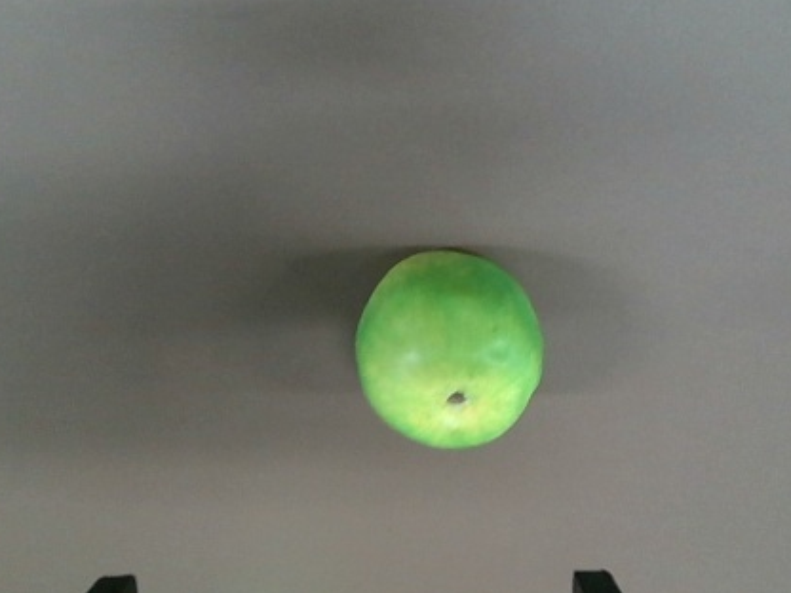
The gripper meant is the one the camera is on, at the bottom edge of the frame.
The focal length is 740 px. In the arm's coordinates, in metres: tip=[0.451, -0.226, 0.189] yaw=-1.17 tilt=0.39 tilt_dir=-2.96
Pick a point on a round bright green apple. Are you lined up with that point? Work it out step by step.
Round bright green apple: pixel (449, 344)
Where the gripper would land: (406, 283)
Error right in the picture ≈ 0.018 m
Error up in the picture ≈ -0.014 m
Picture right, in the arm's axes = (cos(yaw), sin(yaw)) = (cos(-1.17), sin(-1.17)) = (0.390, -0.921)
Picture up, in the arm's axes = (-sin(yaw), cos(yaw)) = (0.921, 0.390)
Move = error right · picture right + error up · picture up = 0.018 · (0.390, -0.921) + (-0.014) · (0.921, 0.390) = (-0.006, -0.022) m
Target = tip + move = (0.451, -0.226) + (-0.006, -0.022) = (0.445, -0.248) m
Length of the move = √((-0.006)² + (-0.022)²) = 0.023 m
Lined up (within 0.02 m)? 0.023 ≥ 0.02, so no
